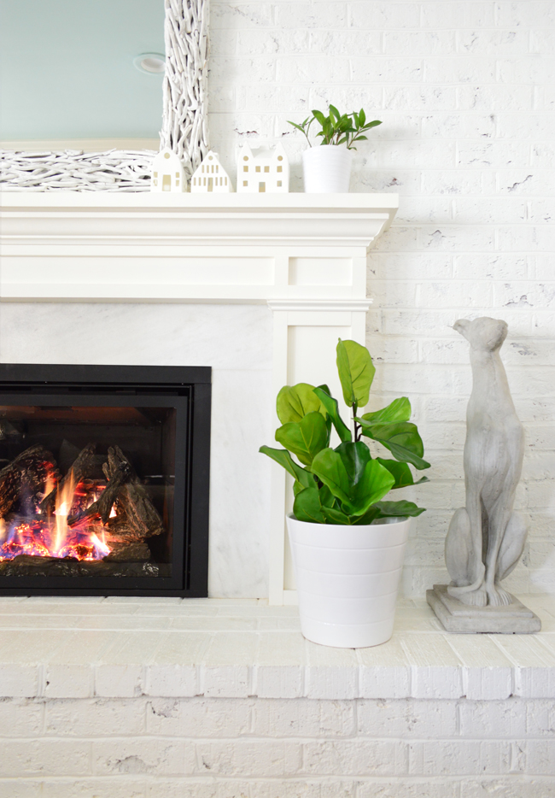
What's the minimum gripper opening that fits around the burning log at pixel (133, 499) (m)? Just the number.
0.07

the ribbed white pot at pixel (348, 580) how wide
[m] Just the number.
0.23

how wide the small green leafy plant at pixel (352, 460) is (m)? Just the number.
0.35

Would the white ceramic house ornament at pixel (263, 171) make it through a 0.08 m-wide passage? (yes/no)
no

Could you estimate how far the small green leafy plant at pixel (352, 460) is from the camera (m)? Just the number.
1.46

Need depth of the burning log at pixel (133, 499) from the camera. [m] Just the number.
1.78

